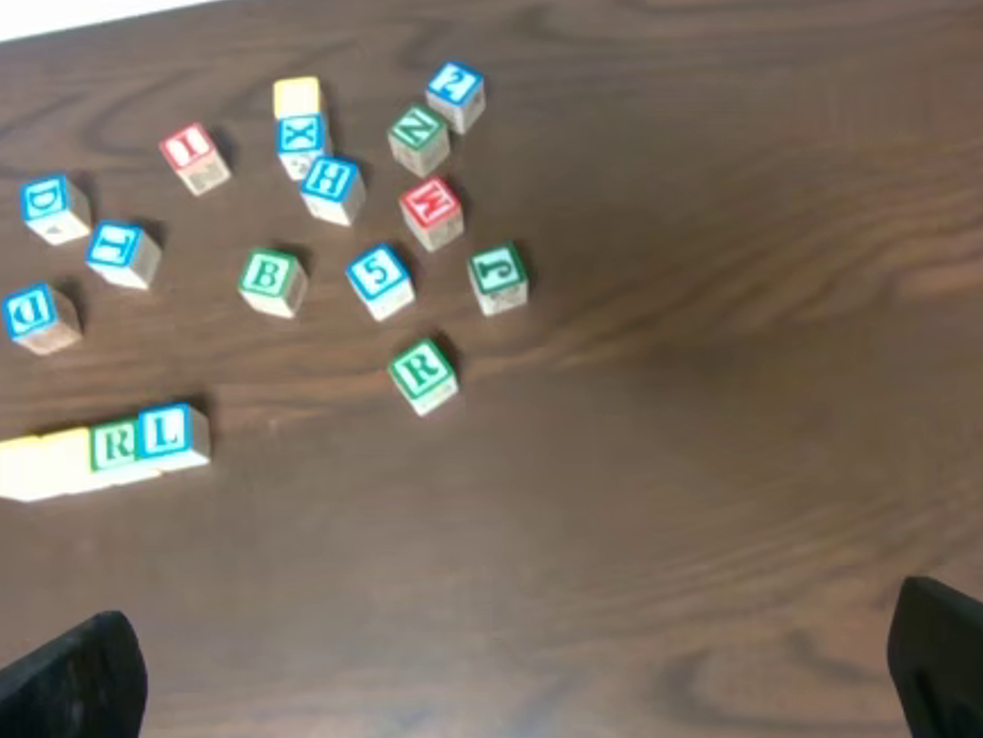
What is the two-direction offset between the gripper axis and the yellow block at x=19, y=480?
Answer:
Go 11.0 in left and 6.1 in down.
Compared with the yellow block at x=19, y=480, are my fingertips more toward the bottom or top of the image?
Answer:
The fingertips are nearer the bottom of the image than the yellow block at x=19, y=480.
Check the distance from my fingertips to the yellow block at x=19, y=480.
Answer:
About 17.0 in from the yellow block at x=19, y=480.
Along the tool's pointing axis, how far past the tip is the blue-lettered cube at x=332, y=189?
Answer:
16.3 in ahead.
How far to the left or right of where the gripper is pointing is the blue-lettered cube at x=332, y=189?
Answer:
Something like 4.2 in left.
